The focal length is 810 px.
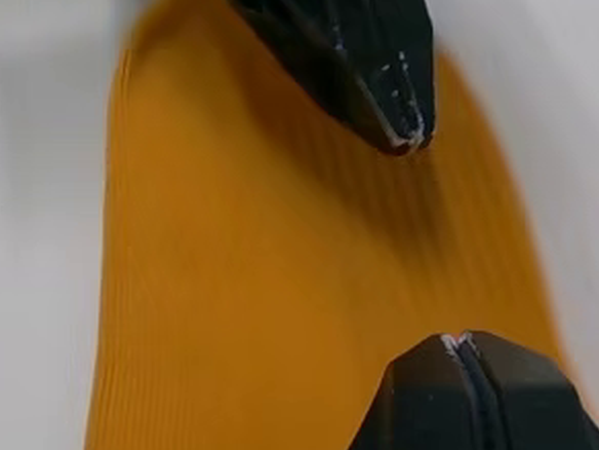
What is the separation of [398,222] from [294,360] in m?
0.034

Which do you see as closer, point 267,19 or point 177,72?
point 267,19

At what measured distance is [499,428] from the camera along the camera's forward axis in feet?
0.227

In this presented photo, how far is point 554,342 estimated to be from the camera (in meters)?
0.130

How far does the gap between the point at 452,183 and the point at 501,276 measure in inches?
0.88

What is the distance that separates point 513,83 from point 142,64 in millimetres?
79

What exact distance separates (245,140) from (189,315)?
0.040m

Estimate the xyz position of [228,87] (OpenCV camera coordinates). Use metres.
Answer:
(-0.014, -0.027, 0.165)

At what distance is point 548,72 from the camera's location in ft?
0.586

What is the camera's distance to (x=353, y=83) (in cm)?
12.8

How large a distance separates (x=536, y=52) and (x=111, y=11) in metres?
0.097

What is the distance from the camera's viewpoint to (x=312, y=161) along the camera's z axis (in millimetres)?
154

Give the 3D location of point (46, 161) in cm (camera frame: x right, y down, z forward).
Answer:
(-4.7, -1.2, 15.9)

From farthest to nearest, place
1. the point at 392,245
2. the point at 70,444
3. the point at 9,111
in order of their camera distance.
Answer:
the point at 9,111, the point at 392,245, the point at 70,444

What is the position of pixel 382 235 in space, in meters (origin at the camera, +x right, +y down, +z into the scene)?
(0.015, 0.002, 0.144)

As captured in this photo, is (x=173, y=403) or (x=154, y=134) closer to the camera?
(x=173, y=403)

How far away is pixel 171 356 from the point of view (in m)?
0.128

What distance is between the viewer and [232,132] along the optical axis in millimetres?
158

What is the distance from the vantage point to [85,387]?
4.98 inches

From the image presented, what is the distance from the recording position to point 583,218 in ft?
0.489

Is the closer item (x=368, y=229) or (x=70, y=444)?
(x=70, y=444)

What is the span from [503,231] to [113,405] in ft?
0.239

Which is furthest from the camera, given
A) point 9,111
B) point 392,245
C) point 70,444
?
point 9,111
